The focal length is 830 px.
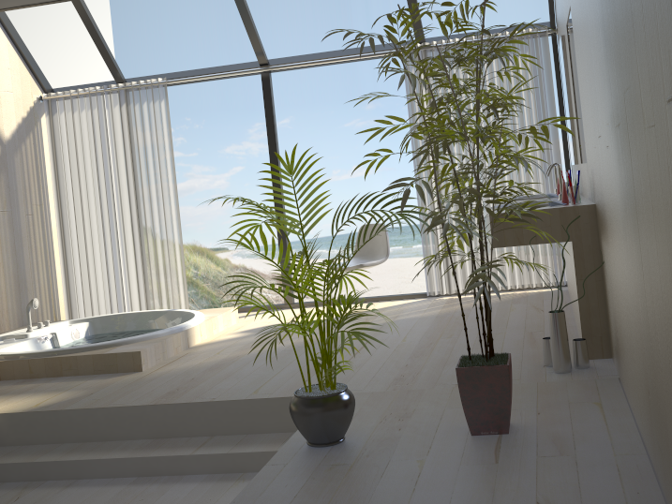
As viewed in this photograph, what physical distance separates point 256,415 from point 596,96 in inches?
87.5

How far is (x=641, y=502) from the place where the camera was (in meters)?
2.40

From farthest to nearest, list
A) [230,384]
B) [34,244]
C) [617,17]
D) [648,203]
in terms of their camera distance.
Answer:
[34,244], [230,384], [617,17], [648,203]

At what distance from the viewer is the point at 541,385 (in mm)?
3785

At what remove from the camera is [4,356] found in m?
5.47

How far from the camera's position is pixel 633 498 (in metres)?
2.43

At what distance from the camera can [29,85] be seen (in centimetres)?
736

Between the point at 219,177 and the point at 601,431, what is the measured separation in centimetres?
1452

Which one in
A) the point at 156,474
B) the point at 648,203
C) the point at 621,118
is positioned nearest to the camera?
the point at 648,203

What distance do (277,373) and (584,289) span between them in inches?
69.2

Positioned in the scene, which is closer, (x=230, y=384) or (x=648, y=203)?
(x=648, y=203)

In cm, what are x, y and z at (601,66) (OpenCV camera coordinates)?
(95, -67, 289)

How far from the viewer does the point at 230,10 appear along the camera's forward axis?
55.4ft

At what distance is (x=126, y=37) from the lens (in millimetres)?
16232

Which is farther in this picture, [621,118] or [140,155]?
[140,155]

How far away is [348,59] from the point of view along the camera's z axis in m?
6.79

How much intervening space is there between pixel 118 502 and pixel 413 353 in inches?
70.9

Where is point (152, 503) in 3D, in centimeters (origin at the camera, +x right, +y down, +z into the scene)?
(-77, 106, 369)

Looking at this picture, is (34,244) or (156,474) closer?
(156,474)

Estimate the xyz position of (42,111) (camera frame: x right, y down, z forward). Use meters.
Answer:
(-2.63, -1.26, 7.53)

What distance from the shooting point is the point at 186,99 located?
16.7 meters

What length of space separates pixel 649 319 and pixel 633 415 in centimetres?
106

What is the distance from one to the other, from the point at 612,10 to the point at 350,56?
4599 mm
